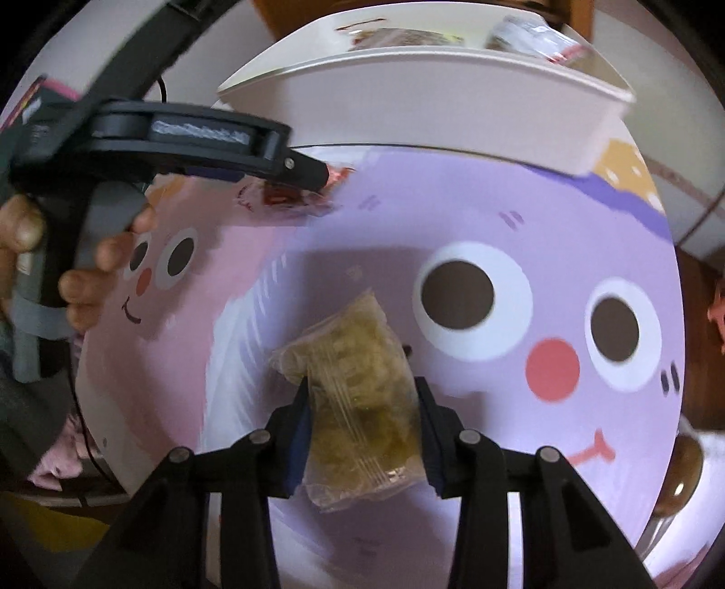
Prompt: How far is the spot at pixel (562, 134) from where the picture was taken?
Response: 112 millimetres

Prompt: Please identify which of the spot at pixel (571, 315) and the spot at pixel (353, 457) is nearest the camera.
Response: the spot at pixel (353, 457)

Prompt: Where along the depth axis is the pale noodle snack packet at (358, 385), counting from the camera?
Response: 106 millimetres

